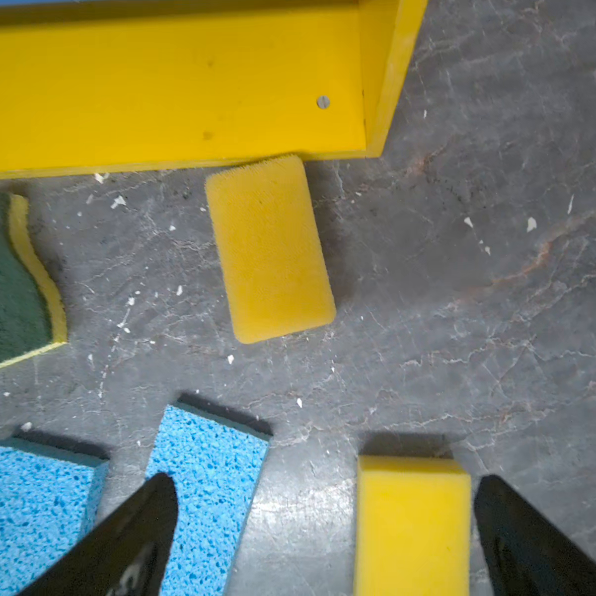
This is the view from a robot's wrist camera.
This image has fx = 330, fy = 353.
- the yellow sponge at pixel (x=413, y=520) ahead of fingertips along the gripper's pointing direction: 6.9 cm.
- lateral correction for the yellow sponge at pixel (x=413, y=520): Right.
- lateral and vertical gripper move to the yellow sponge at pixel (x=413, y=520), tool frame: Right: 5.1 cm; down: 12.5 cm.
